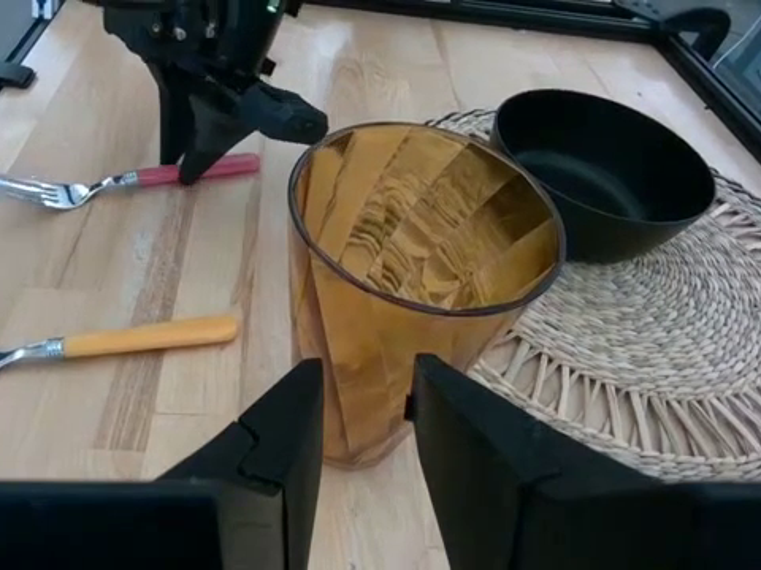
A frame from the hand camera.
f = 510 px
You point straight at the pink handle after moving 6.8 cm left and 0.5 cm up.
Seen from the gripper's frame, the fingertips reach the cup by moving 3.9 cm right, 0.1 cm up and 11.8 cm forward.
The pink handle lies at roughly 40.6 cm from the camera.
